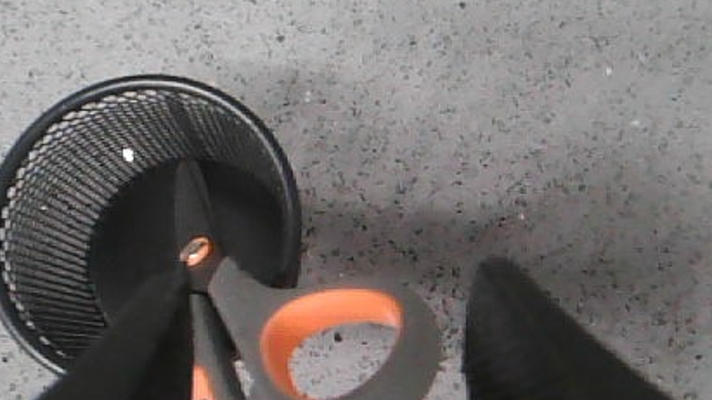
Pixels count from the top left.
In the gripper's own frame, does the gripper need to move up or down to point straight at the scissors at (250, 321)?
down
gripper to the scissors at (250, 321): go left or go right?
left
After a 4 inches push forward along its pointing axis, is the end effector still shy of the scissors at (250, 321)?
no
